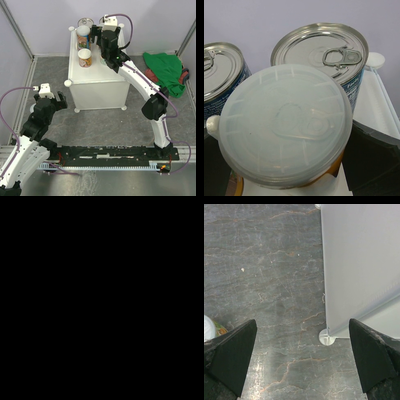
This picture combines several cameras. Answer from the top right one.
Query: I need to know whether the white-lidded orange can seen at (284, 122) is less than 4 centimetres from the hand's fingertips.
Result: Nope.
